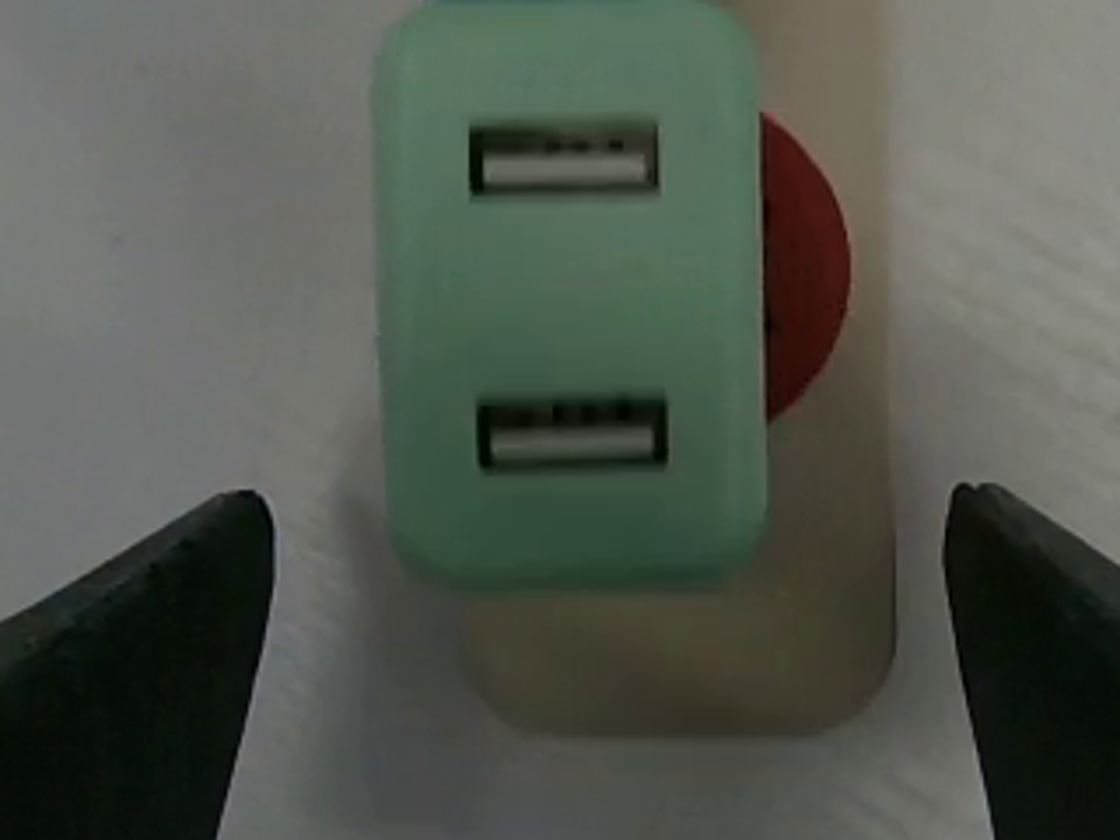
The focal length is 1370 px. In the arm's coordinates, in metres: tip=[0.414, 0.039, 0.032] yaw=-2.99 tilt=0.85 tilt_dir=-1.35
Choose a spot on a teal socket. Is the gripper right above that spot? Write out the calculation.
Teal socket: at (568, 148)
Where the gripper would land: (612, 516)
Error right in the image ≈ 0.003 m
Error up in the image ≈ 0.034 m
Image right, in the arm's axes = (cos(yaw), sin(yaw)) = (cos(-2.99), sin(-2.99)) = (-0.989, -0.151)
Image up, in the arm's axes = (-sin(yaw), cos(yaw)) = (0.151, -0.989)
Move = error right · image right + error up · image up = 0.003 · (-0.989, -0.151) + 0.034 · (0.151, -0.989) = (0.002, -0.034) m
Goal = tip + move = (0.414, 0.039) + (0.002, -0.034) = (0.416, 0.005) m
Length of the move = √(0.002² + (-0.034)²) = 0.034 m
Lined up (within 0.02 m)? 0.034 ≥ 0.02, so no
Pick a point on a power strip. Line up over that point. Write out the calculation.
Power strip: at (785, 649)
Where the gripper would land: (612, 516)
Error right in the image ≈ 0.018 m
Error up in the image ≈ -0.018 m
Image right, in the arm's axes = (cos(yaw), sin(yaw)) = (cos(-2.99), sin(-2.99)) = (-0.989, -0.151)
Image up, in the arm's axes = (-sin(yaw), cos(yaw)) = (0.151, -0.989)
Move = error right · image right + error up · image up = 0.018 · (-0.989, -0.151) + (-0.018) · (0.151, -0.989) = (-0.021, 0.015) m
Goal = tip + move = (0.414, 0.039) + (-0.021, 0.015) = (0.393, 0.054) m
Length of the move = √((-0.021)² + 0.015²) = 0.026 m
Lined up already (within 0.02 m)? 0.026 ≥ 0.02, so no
